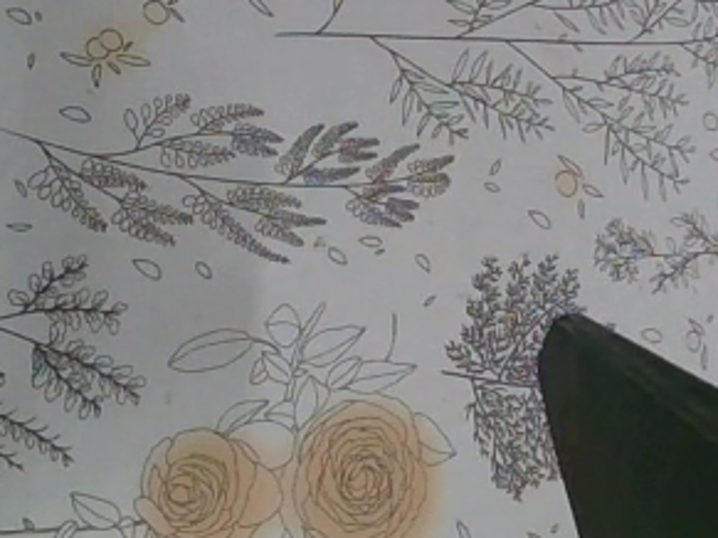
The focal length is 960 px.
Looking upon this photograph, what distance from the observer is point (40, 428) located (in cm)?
19.6

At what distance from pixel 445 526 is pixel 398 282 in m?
0.062

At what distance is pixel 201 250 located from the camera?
0.215m

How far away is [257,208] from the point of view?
0.222m

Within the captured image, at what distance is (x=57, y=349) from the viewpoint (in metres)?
0.198

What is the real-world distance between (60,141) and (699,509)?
0.483 feet

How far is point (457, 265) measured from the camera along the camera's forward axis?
251 millimetres

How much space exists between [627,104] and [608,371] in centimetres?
17.2

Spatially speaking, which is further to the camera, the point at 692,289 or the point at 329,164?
the point at 692,289

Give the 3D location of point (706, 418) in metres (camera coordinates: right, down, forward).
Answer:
(0.036, 0.016, 0.105)

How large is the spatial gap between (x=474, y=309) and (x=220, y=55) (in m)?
0.092

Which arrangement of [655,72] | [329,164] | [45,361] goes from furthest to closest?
[655,72] > [329,164] > [45,361]

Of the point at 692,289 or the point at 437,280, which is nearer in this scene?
the point at 437,280

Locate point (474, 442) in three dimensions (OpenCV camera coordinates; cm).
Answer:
(2.9, 4.4, 25.1)

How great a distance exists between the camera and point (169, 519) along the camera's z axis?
20.9 cm

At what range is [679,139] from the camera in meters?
0.293

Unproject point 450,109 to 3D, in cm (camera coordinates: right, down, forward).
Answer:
(2.3, -4.2, 25.1)

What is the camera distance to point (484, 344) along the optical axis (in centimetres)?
25.4

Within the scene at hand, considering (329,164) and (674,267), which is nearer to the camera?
(329,164)

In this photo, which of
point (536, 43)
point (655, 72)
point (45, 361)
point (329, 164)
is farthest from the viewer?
point (655, 72)

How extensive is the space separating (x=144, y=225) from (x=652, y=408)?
0.415 feet

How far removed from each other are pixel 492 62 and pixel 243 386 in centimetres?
11.0

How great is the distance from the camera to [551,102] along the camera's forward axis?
26.8 cm
